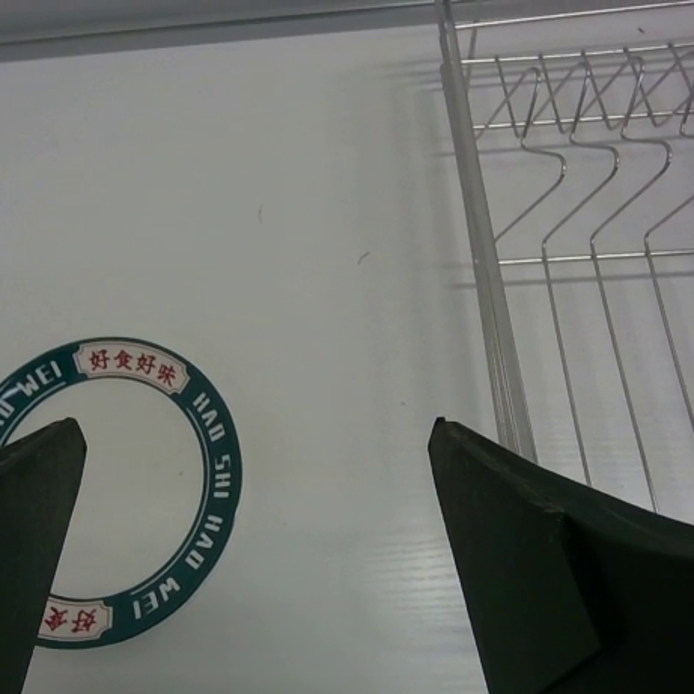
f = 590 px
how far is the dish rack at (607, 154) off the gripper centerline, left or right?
Maybe 239 mm to the right.
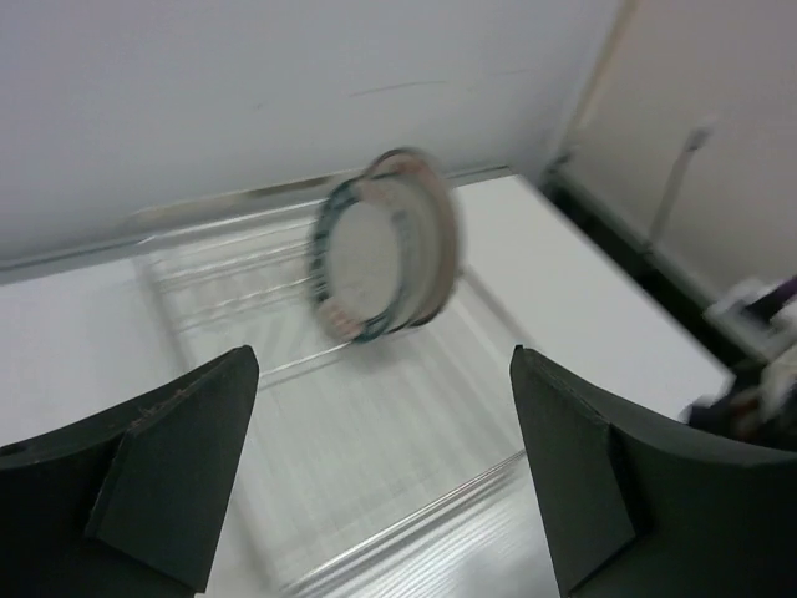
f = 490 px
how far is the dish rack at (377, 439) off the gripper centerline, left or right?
Maybe 18 mm to the left.
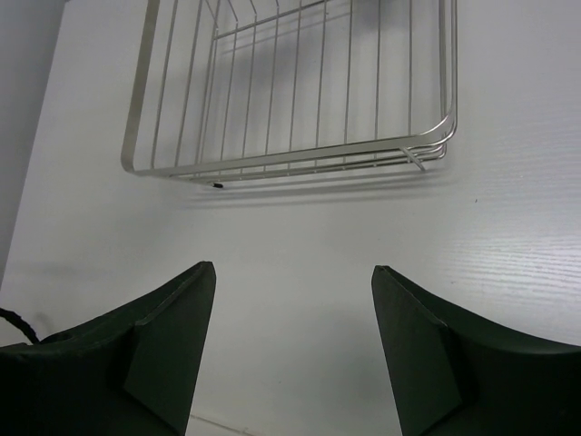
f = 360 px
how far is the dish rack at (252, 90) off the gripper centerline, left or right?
Maybe 49 mm to the left.
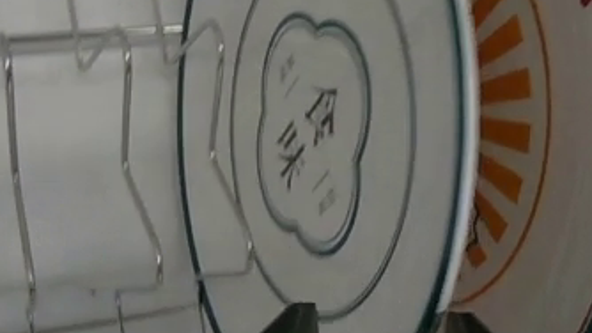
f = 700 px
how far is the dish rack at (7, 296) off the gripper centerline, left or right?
Maybe 147 mm to the left.
